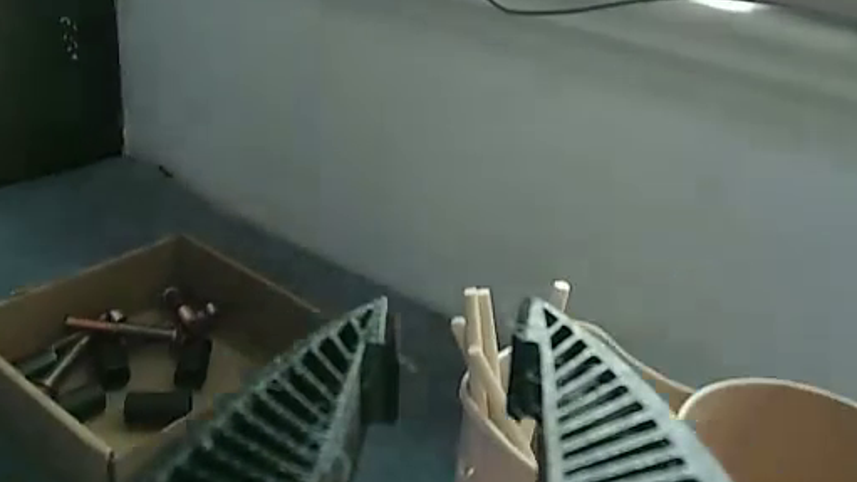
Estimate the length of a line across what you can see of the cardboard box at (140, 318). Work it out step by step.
True span ≈ 15.8 cm
Opposite edges: (7, 427), (219, 255)
Span in pixels = √((219 − 7)² + (427 − 255)²) = 273 px
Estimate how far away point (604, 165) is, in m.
0.463
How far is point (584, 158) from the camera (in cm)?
46.9
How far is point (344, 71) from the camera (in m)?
0.560
